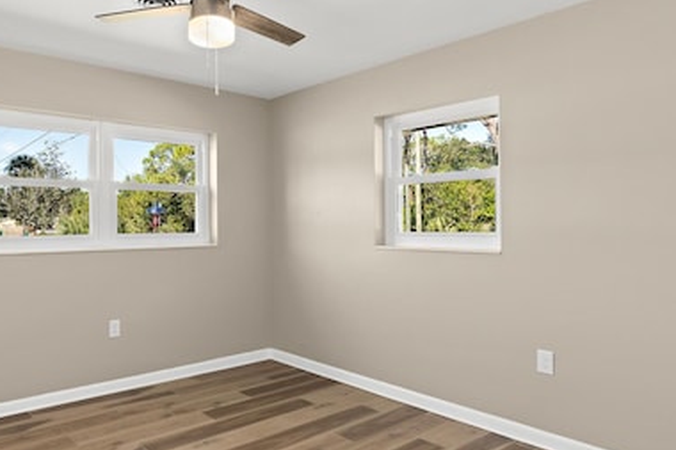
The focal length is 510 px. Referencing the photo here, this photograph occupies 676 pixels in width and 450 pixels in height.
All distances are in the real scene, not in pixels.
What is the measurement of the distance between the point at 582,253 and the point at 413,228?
118 centimetres

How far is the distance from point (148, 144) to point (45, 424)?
6.94ft

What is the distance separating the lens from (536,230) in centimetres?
301

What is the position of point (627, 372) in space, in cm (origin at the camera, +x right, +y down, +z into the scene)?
(137, 72, 271)

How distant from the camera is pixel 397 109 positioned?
3657 millimetres

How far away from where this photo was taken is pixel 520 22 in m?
3.07

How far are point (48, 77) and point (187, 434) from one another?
8.07 ft

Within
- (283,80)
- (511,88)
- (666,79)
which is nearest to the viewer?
(666,79)

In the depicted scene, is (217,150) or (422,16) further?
(217,150)

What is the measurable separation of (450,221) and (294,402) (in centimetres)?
161

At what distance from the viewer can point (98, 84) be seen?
3417 millimetres

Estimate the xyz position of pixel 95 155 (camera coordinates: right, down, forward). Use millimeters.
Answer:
(-1766, -503, 3492)

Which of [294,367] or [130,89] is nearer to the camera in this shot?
[130,89]

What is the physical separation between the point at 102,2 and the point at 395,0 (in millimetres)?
1494

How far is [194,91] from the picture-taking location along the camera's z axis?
4023 mm

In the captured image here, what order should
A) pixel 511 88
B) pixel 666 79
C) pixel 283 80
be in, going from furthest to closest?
pixel 283 80 → pixel 511 88 → pixel 666 79

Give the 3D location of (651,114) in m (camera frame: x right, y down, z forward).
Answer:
(1.43, -0.51, 2.65)

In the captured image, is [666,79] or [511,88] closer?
[666,79]

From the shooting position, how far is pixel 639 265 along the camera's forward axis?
2.68m

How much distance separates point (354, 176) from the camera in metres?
3.92

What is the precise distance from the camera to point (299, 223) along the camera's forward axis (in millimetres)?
4313

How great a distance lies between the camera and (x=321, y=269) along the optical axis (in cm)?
414

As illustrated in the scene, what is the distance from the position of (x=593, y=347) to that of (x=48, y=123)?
11.6ft
